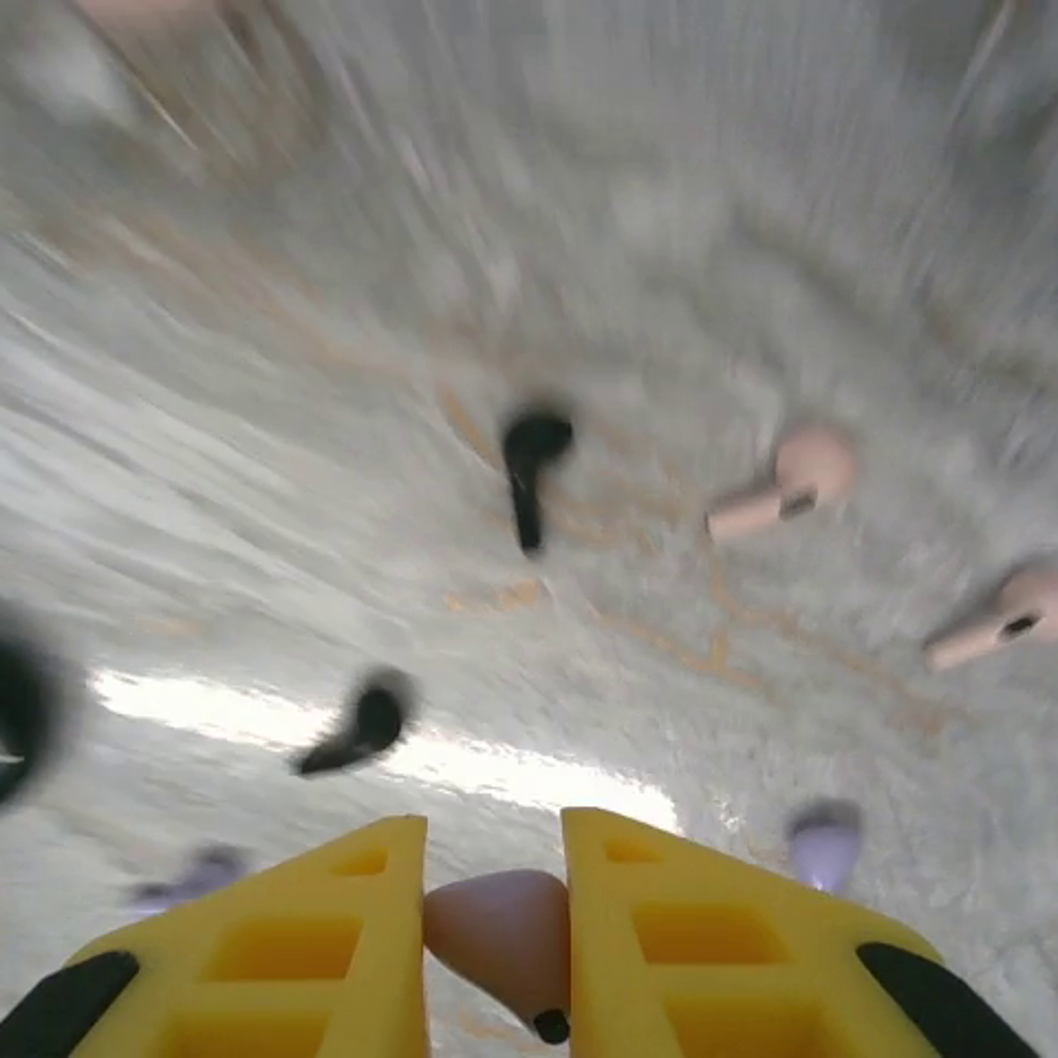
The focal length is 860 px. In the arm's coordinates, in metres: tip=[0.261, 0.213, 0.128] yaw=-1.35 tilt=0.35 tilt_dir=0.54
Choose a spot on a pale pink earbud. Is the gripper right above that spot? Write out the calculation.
Pale pink earbud: pixel (499, 922)
Spot straight below the gripper: (496, 855)
Gap right in the picture ≈ 0.002 m
Gap up in the picture ≈ -0.001 m
Picture right, in the arm's axes = (cos(yaw), sin(yaw)) = (cos(-1.35), sin(-1.35)) = (0.219, -0.976)
Picture up, in the arm's axes = (-sin(yaw), cos(yaw)) = (0.976, 0.219)
Move = gap right × picture right + gap up × picture up = 0.002 × (0.219, -0.976) + (-0.001) × (0.976, 0.219) = (-0.001, -0.002) m
Goal = tip + move = (0.261, 0.213) + (-0.001, -0.002) = (0.260, 0.211) m
Distance to move = √((-0.001)² + (-0.002)²) = 0.002 m
Lined up (within 0.02 m)? 0.002 < 0.02, so yes
